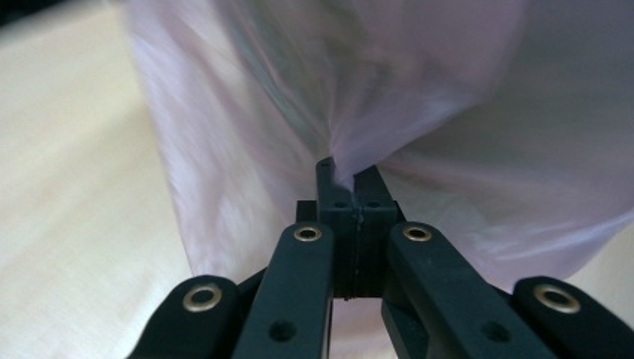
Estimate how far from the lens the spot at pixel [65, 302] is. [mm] 174
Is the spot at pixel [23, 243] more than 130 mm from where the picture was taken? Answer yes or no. yes
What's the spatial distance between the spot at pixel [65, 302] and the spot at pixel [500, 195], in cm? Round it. 25
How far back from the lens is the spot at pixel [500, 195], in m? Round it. 0.18
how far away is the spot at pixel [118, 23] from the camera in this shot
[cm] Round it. 38
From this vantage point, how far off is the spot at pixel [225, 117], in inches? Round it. 8
